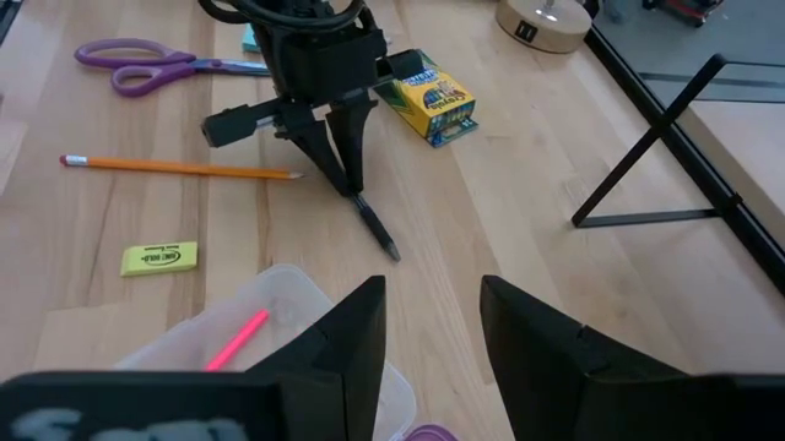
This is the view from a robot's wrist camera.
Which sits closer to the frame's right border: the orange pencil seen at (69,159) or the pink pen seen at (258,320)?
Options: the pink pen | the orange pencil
the pink pen
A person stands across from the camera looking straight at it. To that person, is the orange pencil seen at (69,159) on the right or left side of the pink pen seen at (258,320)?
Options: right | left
right
